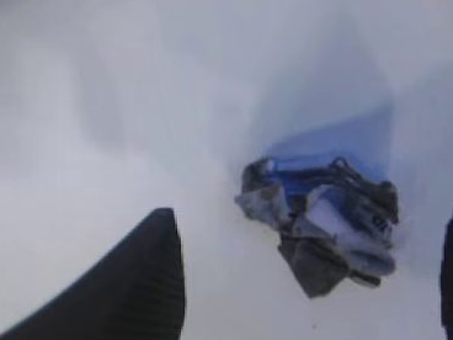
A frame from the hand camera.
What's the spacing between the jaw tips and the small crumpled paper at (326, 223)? around 0.4cm
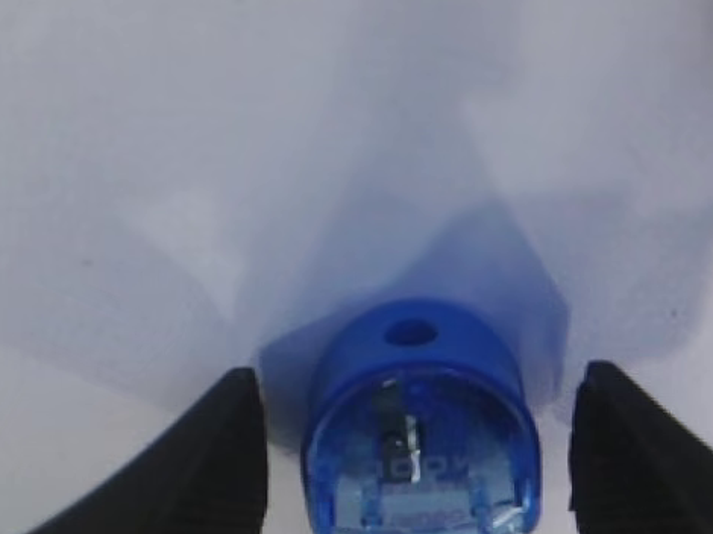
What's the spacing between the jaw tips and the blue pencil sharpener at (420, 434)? around 1.4cm
